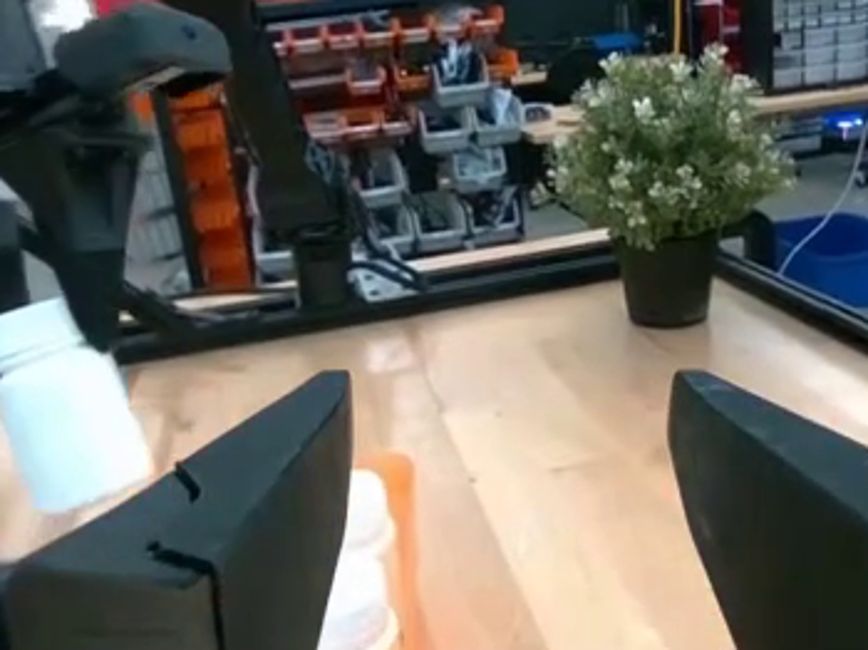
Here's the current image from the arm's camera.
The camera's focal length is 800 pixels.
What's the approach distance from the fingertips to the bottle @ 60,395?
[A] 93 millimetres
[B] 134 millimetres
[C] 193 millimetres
B

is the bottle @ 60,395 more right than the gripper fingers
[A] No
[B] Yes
A

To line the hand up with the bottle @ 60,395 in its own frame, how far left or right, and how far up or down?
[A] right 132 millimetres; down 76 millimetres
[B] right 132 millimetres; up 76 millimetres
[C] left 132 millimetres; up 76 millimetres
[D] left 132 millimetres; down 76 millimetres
D

